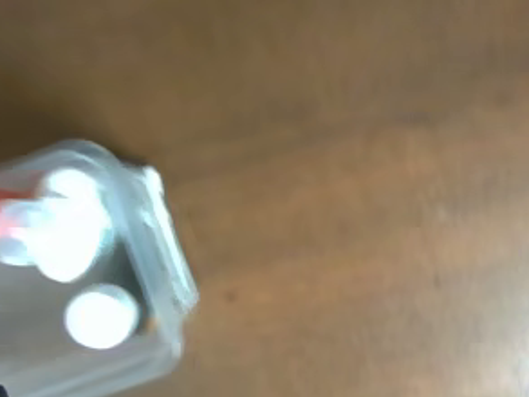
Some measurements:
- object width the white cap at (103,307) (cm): 3.6
